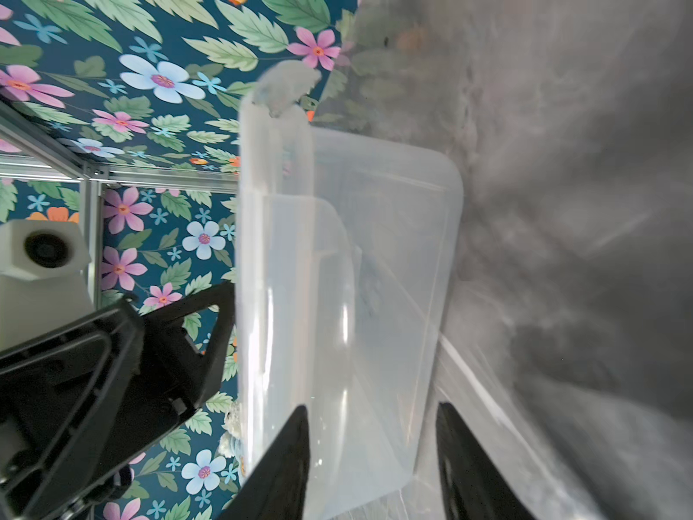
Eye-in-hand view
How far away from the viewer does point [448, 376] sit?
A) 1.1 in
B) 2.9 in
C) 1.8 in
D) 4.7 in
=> D
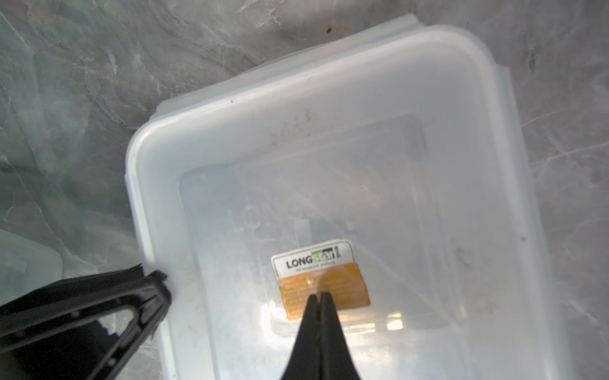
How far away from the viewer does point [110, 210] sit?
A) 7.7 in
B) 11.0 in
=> A
